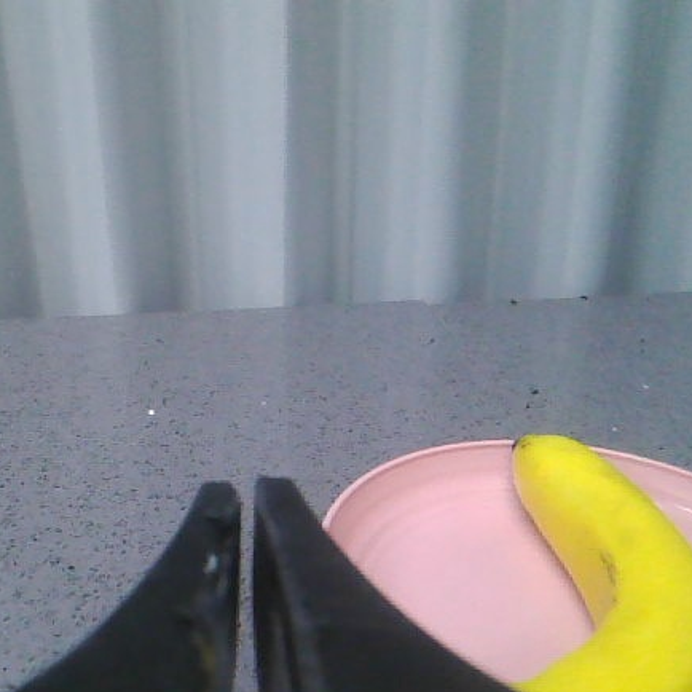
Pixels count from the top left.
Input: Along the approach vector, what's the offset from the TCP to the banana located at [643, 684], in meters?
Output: 0.08m ahead.
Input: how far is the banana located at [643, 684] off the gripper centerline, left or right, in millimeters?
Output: Approximately 119mm to the right.
